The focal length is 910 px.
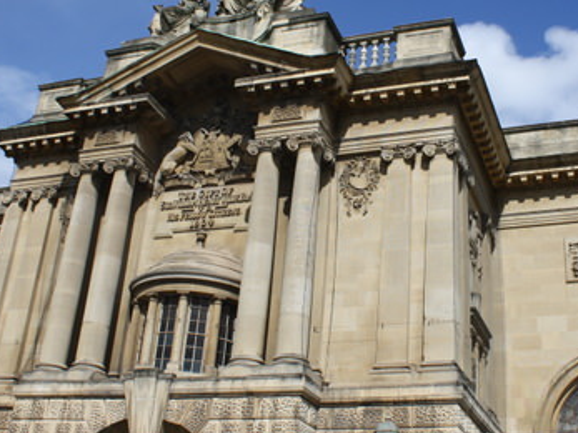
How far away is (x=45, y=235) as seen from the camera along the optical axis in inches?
1003

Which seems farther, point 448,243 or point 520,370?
point 520,370

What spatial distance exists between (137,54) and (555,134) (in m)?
12.2

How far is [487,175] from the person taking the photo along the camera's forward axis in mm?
25129

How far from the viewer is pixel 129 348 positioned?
22.5m

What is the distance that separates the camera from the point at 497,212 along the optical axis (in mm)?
25629

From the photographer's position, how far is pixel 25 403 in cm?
2146

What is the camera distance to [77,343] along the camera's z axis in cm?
2335

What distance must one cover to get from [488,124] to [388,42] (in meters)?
3.31

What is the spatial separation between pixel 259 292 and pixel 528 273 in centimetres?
837

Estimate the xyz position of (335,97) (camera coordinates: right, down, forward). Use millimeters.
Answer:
(1144, -2925, 22160)

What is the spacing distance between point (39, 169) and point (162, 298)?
695 centimetres

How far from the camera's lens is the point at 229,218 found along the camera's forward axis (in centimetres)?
2305

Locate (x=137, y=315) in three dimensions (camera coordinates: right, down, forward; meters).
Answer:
(-3.70, 2.41, 22.71)

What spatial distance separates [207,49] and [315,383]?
9.15 meters

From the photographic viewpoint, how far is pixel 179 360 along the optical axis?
2100cm

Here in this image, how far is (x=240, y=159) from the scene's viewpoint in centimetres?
2359

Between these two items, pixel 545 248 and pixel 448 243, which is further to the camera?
pixel 545 248

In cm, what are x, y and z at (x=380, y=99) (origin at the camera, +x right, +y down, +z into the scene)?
(223, -286, 2195)

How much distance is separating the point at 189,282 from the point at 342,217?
12.9 feet
